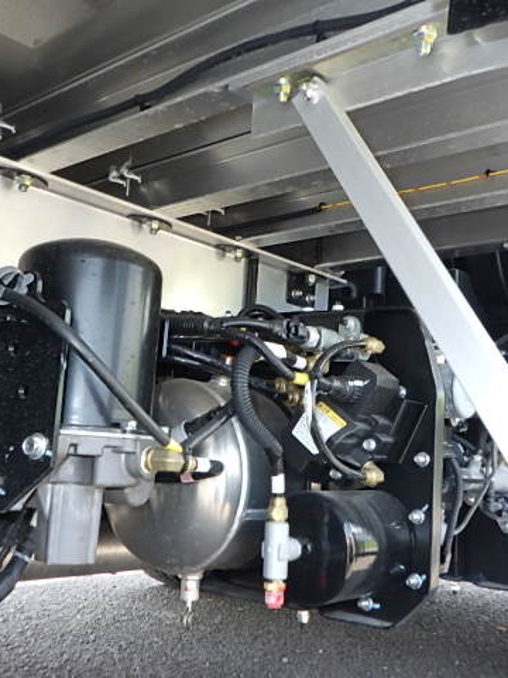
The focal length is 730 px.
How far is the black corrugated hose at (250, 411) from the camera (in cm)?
93.0
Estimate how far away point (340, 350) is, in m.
1.03
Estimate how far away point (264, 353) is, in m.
0.93
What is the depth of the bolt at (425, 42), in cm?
72.0
